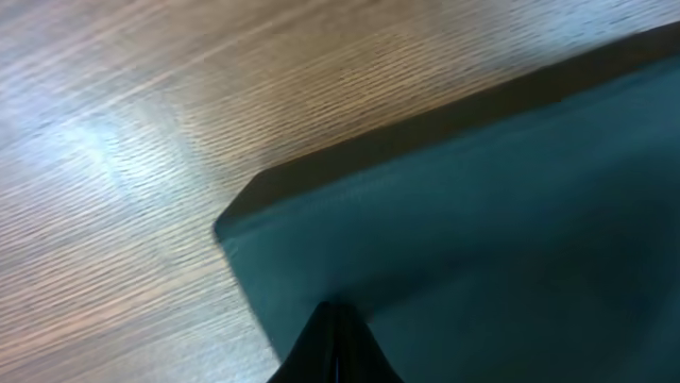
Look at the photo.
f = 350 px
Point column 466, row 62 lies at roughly 165 millimeters from the camera.
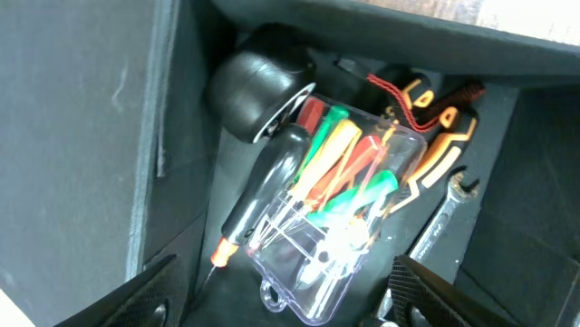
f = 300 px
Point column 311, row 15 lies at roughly 117 millimeters from the camera.
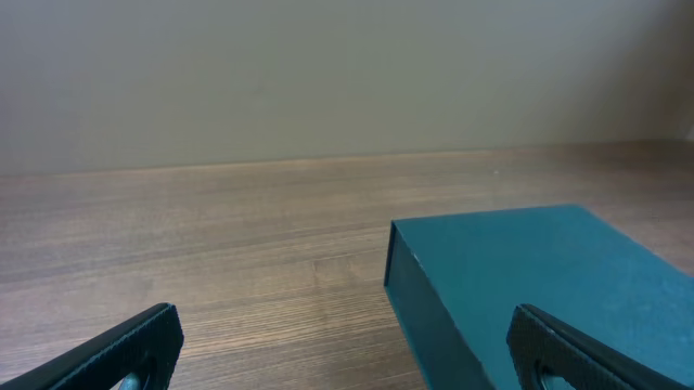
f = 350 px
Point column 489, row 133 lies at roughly 709 millimeters from the camera.
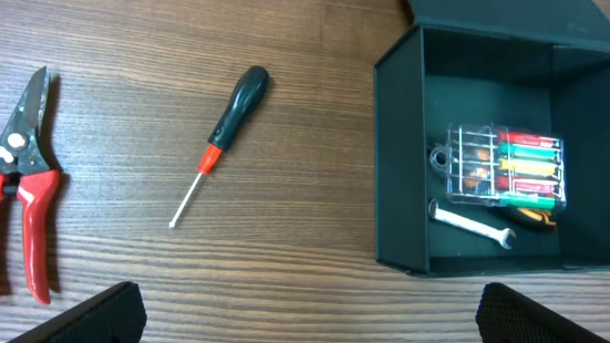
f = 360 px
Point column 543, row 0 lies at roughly 305 millimeters from the camera.
